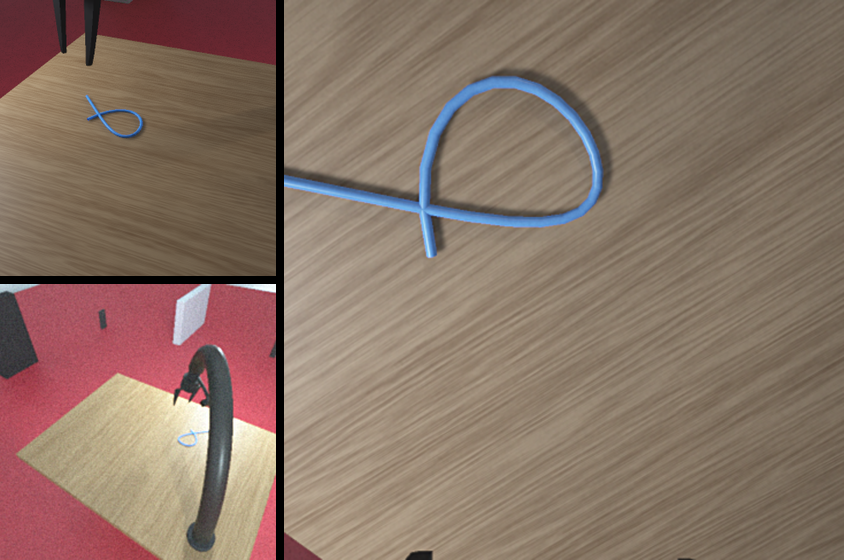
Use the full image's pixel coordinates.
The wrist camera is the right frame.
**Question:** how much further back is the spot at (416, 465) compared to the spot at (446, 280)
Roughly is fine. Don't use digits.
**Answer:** forty-four millimetres

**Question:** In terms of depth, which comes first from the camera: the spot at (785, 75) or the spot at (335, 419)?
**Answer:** the spot at (785, 75)

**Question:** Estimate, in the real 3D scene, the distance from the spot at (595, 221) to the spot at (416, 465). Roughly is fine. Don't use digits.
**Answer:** one hundred eighty-three millimetres

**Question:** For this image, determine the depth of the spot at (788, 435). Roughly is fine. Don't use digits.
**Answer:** three hundred thirty millimetres

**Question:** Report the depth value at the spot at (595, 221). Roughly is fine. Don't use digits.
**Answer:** two hundred fifty-five millimetres

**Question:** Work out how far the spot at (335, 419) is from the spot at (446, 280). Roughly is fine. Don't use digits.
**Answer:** one hundred seven millimetres

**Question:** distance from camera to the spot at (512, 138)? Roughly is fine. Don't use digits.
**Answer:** two hundred thirty-four millimetres

